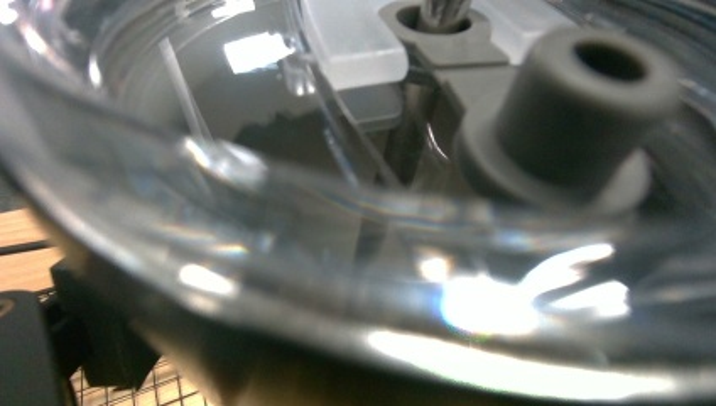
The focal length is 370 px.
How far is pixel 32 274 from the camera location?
0.933ft
